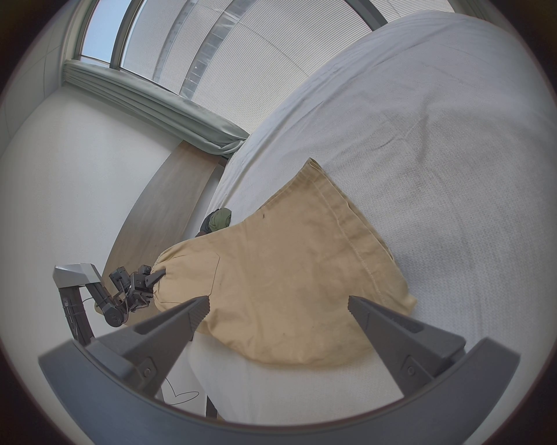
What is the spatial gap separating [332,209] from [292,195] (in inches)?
3.68

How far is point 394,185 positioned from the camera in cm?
12.9

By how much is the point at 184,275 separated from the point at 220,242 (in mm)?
101

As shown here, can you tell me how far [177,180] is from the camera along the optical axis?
98.9cm

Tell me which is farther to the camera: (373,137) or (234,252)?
(234,252)

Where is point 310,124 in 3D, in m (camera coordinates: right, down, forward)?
(0.082, -0.253, 0.341)

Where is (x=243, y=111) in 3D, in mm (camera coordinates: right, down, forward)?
(-290, -916, 1052)

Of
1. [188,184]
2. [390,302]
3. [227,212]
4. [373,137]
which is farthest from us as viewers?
[188,184]

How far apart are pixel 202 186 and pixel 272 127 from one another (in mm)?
748

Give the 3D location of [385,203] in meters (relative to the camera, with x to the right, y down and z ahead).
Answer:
(0.109, -0.019, 0.131)

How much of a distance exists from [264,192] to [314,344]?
1.075 ft

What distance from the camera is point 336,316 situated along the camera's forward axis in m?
0.125

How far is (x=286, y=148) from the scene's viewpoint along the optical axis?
0.383 metres

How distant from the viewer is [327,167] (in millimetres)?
226

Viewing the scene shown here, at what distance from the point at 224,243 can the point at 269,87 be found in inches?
47.45

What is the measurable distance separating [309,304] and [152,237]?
102.7cm

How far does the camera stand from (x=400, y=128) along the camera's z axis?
137 mm

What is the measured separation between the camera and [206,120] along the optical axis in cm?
98.8

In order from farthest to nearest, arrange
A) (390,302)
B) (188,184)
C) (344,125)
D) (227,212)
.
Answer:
1. (188,184)
2. (227,212)
3. (344,125)
4. (390,302)

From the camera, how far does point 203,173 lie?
3.746 feet

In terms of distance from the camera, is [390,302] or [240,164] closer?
[390,302]

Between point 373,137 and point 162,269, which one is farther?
point 162,269

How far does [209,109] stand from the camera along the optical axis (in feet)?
3.339
